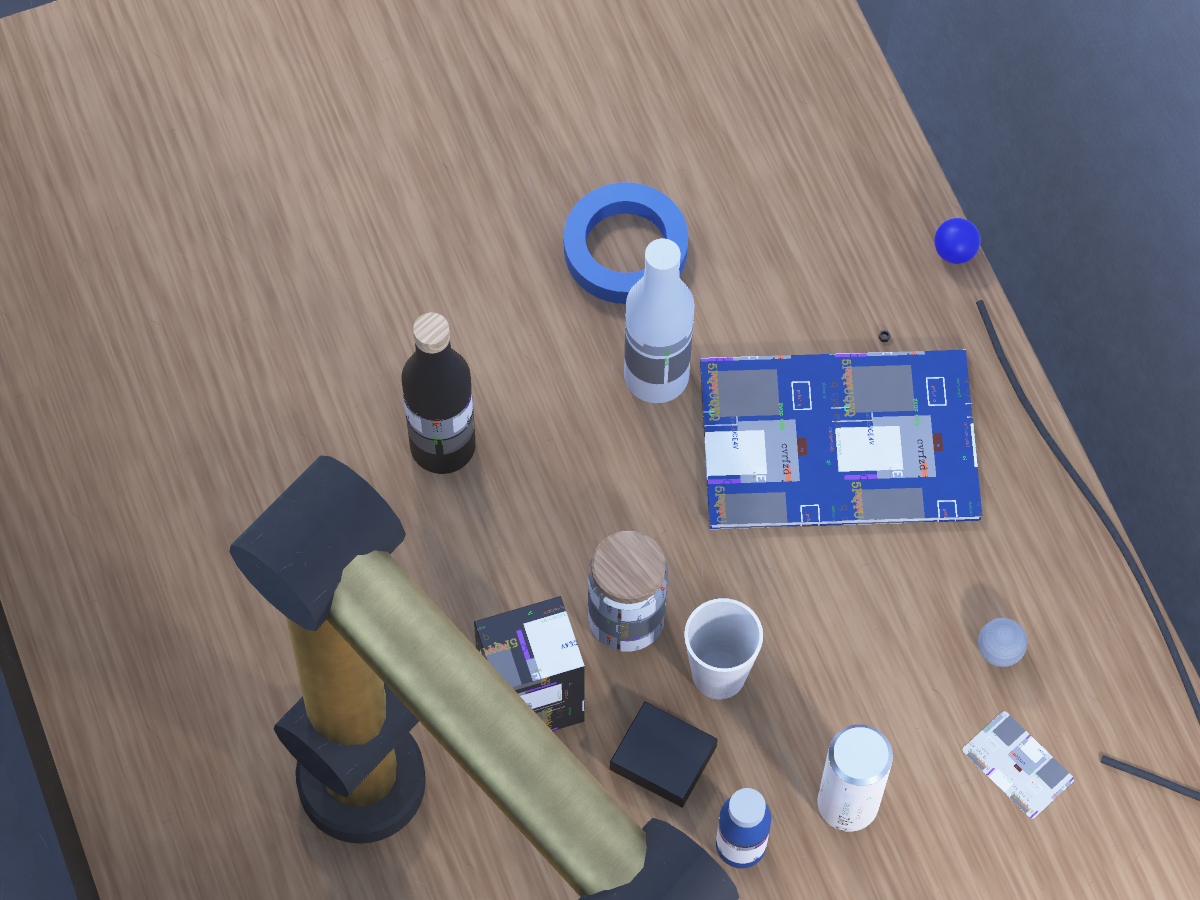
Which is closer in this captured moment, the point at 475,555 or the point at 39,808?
the point at 39,808

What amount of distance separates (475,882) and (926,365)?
24.93 inches

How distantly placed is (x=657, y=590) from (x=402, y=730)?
0.854ft

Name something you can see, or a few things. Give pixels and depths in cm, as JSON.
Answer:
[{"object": "bottle", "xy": [743, 829], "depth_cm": 247.5}]

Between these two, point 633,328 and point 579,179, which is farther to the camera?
point 579,179

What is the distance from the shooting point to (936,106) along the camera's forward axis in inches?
139.70

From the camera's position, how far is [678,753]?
2.57 metres

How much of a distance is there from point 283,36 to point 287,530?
97.2cm

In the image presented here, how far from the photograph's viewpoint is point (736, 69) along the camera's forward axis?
9.468 ft

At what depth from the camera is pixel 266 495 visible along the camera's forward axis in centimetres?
269.6

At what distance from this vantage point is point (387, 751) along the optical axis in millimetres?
2424

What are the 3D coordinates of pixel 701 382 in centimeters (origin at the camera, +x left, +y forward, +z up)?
(-9.3, 274.4, 6.2)

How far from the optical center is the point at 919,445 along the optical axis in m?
2.71

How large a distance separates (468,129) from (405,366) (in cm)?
35.9

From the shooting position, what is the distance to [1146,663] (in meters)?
2.63

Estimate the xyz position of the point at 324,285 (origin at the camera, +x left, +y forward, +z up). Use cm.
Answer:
(25.6, 278.5, 15.3)

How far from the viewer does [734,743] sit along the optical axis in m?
2.60

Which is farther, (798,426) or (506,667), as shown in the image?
(798,426)
